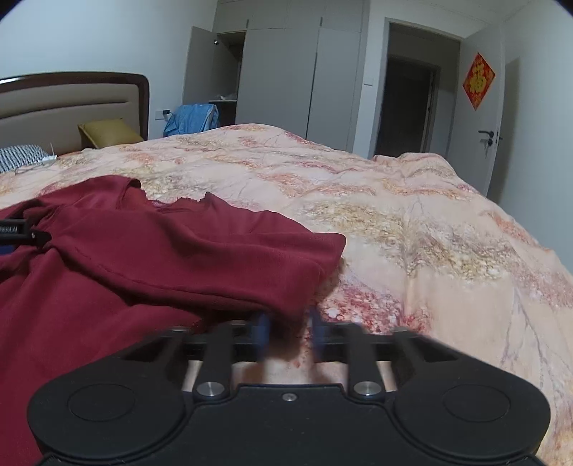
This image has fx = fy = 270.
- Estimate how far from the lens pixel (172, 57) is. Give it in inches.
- 78.6in
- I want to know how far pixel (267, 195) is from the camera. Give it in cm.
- 46.7cm
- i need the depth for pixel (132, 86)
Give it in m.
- 1.536m
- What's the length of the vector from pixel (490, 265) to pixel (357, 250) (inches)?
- 7.6in
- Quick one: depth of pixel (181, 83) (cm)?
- 226.4cm
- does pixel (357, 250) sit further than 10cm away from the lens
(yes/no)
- yes
